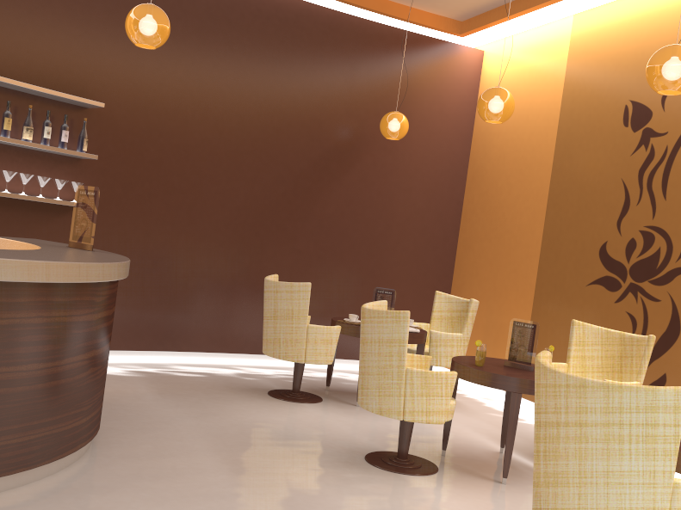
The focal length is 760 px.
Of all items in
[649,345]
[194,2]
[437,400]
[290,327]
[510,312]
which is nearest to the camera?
[437,400]

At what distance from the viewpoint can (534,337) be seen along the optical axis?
517 centimetres

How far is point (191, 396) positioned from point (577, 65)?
4.71 m

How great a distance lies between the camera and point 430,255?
880cm

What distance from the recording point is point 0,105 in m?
6.01

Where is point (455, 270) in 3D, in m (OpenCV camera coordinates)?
(1.34, 0.18, 8.90)

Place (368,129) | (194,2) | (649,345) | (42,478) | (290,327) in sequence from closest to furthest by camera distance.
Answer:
1. (42,478)
2. (649,345)
3. (290,327)
4. (194,2)
5. (368,129)

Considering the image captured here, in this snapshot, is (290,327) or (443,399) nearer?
(443,399)

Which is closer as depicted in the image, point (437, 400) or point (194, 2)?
point (437, 400)

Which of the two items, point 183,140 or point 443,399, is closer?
point 443,399

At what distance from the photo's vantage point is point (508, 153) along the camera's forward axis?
8.22m

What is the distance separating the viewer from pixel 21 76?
6.13m

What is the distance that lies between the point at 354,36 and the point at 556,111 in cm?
227

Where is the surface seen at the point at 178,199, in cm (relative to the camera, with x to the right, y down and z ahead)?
(-155, -53, 729)

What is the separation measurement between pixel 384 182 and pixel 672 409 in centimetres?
596

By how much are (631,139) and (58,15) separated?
195 inches

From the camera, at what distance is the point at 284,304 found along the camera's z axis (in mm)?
6224

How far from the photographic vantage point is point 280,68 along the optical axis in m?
7.80

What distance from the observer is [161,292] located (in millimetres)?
7271

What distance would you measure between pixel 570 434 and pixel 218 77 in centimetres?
552

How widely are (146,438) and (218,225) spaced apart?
126 inches

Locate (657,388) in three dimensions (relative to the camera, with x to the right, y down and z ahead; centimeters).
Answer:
(112, 47, 273)

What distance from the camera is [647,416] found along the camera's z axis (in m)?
2.74
